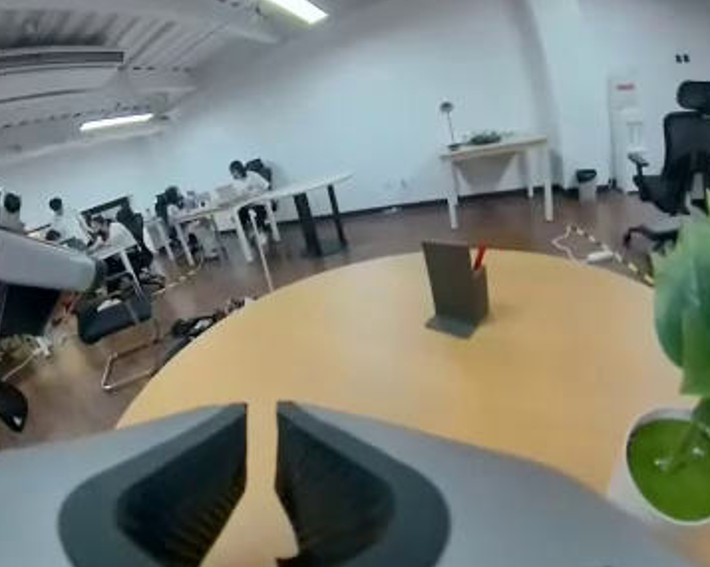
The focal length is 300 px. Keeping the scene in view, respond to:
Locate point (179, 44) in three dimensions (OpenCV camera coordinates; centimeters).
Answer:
(-205.6, -313.0, 269.6)

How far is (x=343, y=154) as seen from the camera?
392.9 cm

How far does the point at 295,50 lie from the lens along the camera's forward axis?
3.29 metres

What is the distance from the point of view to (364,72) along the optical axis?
10.836ft

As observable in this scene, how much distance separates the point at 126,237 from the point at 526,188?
4.87 meters

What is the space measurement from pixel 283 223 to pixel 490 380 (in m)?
4.68

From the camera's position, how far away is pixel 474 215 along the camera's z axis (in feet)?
10.84

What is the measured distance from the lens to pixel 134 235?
3045 millimetres

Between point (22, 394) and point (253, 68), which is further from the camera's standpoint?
point (253, 68)

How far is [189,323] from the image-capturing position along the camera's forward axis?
2.16m

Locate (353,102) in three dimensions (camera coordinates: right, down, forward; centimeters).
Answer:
(8.5, -230.4, 352.8)

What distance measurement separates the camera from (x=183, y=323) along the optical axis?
7.205ft

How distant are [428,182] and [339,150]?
4.125ft

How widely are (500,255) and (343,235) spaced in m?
2.72

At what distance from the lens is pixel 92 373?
177.6cm

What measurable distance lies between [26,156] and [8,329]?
512.4 centimetres

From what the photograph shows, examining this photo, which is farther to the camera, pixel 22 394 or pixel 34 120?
pixel 34 120

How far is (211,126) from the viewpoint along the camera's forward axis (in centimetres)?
413.1

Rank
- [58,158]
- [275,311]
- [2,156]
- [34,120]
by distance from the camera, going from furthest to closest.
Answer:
[58,158], [34,120], [2,156], [275,311]

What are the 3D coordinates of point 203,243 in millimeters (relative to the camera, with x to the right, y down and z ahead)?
(-2218, -578, 4020)

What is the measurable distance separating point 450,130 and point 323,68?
1805 millimetres

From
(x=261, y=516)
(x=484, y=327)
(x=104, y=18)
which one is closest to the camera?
(x=261, y=516)

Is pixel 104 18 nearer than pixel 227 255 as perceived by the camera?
Yes
